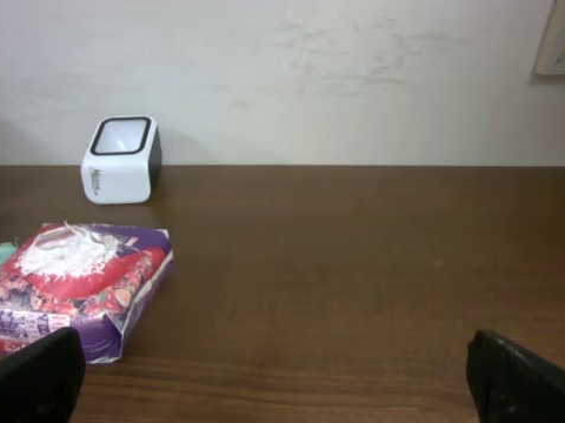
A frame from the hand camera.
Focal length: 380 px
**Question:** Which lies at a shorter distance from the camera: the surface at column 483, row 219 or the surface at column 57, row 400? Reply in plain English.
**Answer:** The surface at column 57, row 400 sits closer.

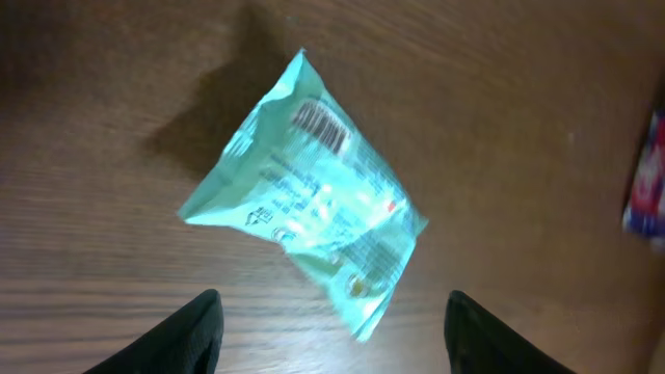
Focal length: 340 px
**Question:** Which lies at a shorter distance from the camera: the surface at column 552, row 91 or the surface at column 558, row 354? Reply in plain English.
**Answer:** The surface at column 552, row 91 sits closer.

